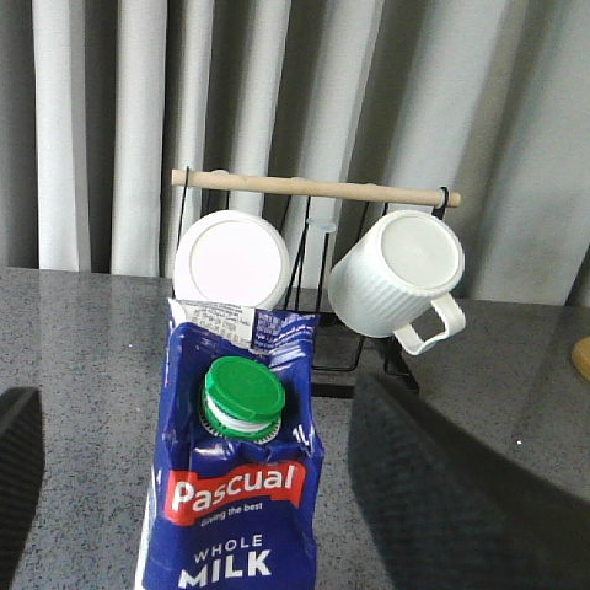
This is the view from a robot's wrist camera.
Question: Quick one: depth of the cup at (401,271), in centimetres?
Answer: 45.4 centimetres

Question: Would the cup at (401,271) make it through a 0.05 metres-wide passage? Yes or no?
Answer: no

